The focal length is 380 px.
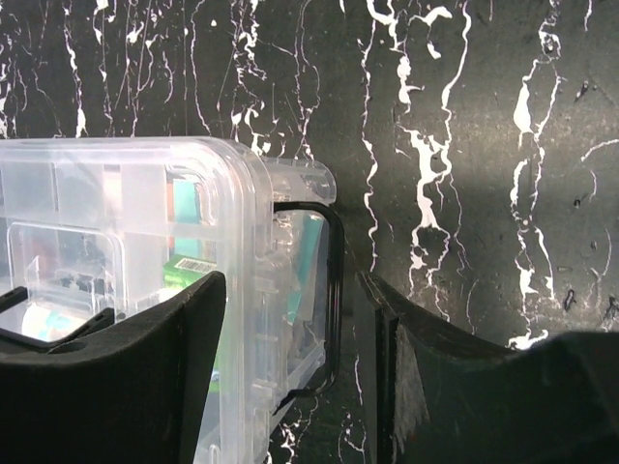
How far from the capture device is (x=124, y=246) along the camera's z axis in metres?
0.176

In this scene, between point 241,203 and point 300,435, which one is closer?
point 241,203

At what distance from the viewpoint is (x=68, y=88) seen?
14.00 inches

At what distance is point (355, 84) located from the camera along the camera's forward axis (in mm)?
252

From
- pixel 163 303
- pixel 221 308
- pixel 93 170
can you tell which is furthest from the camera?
pixel 93 170

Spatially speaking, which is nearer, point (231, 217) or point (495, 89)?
point (231, 217)

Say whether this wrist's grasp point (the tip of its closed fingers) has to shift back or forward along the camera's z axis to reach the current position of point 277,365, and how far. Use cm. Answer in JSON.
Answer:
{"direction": "forward", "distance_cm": 1.9}

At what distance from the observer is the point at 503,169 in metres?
0.225

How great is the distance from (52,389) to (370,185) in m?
0.229

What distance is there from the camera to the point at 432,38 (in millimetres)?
230

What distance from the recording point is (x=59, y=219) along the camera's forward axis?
0.622ft

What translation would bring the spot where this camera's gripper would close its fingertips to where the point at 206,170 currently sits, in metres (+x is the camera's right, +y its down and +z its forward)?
(-0.033, -0.042, 0.001)

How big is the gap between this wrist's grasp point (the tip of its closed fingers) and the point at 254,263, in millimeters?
18

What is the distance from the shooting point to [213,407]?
6.86 inches

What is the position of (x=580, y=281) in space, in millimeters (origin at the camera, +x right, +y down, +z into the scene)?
(157, 27, 218)

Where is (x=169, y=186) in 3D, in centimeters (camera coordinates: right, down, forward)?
(-5.9, -2.1, 16.0)

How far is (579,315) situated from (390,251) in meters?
0.116

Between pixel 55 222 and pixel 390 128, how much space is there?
20.0 cm

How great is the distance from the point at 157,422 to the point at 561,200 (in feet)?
0.757

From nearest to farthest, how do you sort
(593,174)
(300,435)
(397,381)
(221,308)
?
(397,381)
(221,308)
(593,174)
(300,435)

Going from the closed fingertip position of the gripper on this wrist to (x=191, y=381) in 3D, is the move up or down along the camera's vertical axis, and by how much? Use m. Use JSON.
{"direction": "down", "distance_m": 0.023}

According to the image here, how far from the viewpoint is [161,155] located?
157 millimetres

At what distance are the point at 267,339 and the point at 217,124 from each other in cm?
19.6

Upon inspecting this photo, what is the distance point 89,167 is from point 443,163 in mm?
197

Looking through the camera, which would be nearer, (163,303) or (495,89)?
(163,303)

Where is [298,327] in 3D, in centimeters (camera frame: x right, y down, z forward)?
(-0.8, 6.6, 27.3)

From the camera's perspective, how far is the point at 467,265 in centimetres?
24.1
